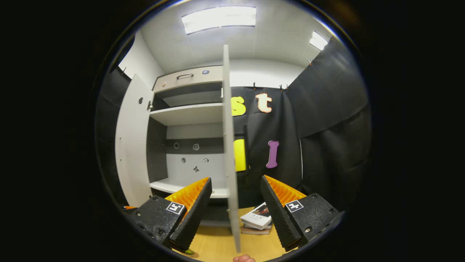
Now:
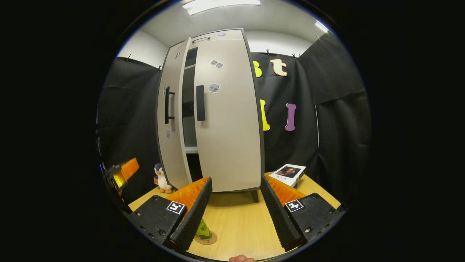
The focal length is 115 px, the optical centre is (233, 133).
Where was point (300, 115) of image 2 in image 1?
[282, 152]
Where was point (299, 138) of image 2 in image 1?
[282, 173]
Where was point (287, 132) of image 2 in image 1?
[268, 170]
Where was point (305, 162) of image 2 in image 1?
hidden
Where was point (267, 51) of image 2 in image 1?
[254, 84]
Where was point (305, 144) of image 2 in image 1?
[288, 178]
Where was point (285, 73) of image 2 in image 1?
[270, 109]
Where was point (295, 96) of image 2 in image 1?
[279, 133]
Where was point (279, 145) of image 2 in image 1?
[260, 181]
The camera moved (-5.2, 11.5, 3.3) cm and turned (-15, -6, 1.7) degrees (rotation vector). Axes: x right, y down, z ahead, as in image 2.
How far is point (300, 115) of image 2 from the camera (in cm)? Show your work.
In image 1: (282, 152)
Lens distortion: too large to triangulate
Depth by eye ≈ 100.1 cm
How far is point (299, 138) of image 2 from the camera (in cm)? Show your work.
In image 1: (282, 173)
Lens distortion: too large to triangulate
Depth by eye ≈ 103.3 cm
